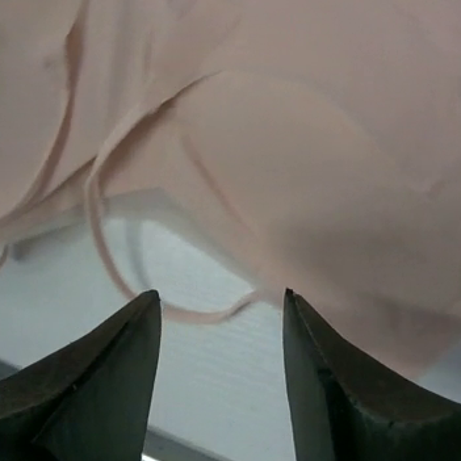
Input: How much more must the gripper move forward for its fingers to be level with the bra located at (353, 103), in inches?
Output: 2.7
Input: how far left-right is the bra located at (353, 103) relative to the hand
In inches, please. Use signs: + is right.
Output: 1.7
